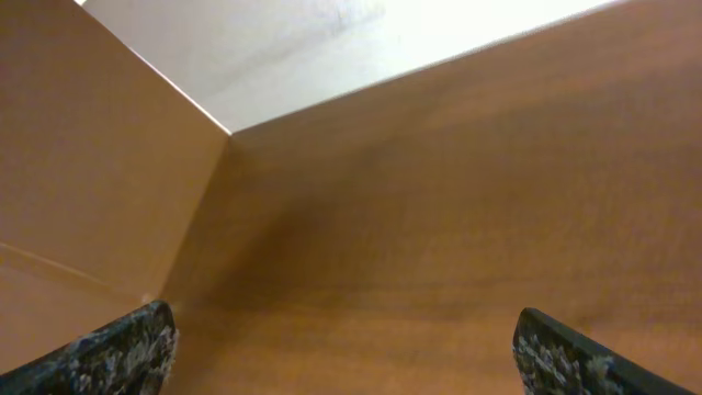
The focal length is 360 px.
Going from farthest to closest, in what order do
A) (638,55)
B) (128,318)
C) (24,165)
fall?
1. (24,165)
2. (638,55)
3. (128,318)

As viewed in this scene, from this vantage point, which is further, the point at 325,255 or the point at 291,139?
the point at 291,139

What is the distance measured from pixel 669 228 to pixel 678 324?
8.3cm

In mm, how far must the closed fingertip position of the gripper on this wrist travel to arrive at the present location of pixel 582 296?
307

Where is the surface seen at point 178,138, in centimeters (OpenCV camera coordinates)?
(-36.9, -12.6, 75.4)

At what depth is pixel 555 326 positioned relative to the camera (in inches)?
3.18

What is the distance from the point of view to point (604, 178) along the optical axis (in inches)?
14.14

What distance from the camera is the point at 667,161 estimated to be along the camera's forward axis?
0.337 metres

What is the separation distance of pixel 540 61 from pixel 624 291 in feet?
1.067

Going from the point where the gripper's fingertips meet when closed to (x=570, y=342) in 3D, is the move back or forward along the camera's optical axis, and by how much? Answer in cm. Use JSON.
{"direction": "back", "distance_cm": 2.1}

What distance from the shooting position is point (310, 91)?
71.2 cm

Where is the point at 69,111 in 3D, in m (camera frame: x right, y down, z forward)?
(-0.471, -0.145, 0.588)

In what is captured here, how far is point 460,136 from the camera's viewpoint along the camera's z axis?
1.605 feet

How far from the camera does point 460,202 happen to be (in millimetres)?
433

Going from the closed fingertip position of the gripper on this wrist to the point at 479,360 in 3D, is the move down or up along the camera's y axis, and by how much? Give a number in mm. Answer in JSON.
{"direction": "down", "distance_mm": 118}

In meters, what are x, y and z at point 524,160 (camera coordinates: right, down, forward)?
(0.204, -0.044, 0.418)

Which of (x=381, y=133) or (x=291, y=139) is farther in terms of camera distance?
(x=291, y=139)

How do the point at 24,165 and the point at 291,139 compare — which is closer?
the point at 24,165

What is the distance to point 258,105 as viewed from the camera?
774 mm

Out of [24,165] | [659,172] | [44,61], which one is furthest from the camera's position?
[44,61]

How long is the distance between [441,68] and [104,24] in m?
0.628

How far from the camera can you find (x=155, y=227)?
68.2 cm

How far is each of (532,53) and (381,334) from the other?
43.4 cm

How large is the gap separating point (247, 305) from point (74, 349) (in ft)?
1.609

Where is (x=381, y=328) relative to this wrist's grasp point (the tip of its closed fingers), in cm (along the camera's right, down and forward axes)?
(3.4, 11.3, 30.3)

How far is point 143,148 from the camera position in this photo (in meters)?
0.687
